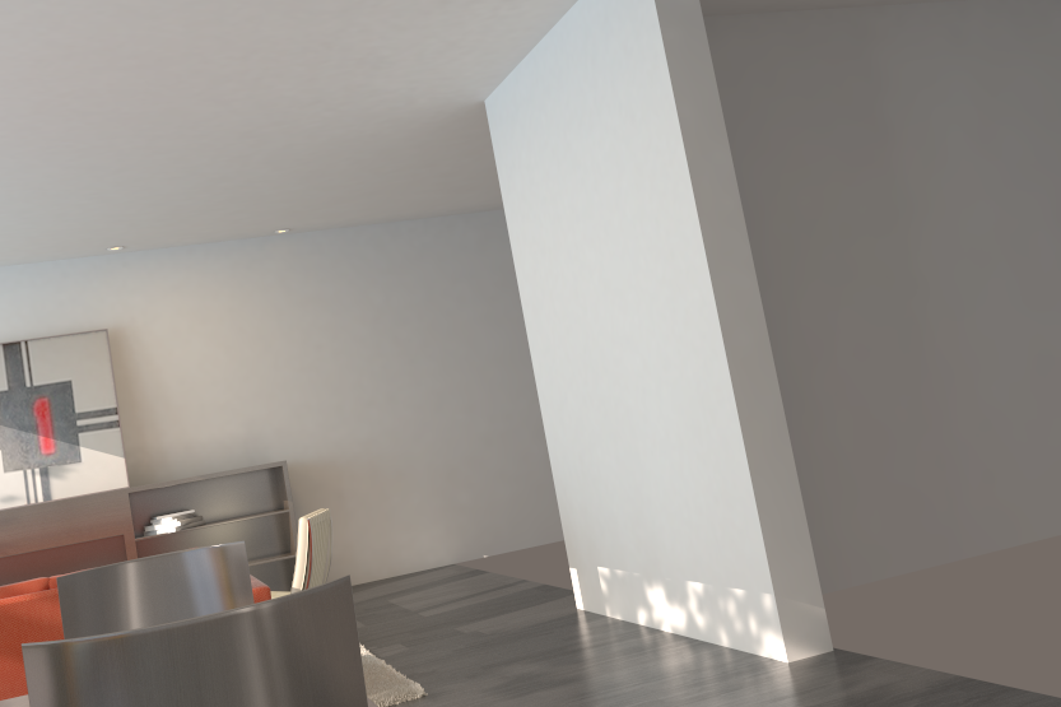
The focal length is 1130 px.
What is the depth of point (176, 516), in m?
9.001
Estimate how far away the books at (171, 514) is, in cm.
901.4
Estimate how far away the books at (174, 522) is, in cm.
900.6
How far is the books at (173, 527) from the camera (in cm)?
900.2
